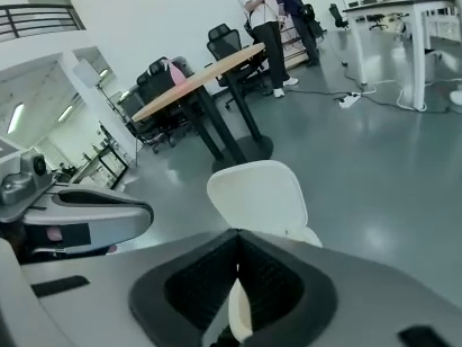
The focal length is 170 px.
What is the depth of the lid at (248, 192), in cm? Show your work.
Real size ≈ 20.8 cm
Opposite edges: (207, 183), (306, 205)
Apparent size = sqrt((306 - 207)^2 + (205 - 183)^2) = 101 px
Depth = focal length * real size / apparent size = 170 * 20.8 / 101 = 35.0 cm
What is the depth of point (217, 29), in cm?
213.5
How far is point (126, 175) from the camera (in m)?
2.528
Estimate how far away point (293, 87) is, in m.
2.068
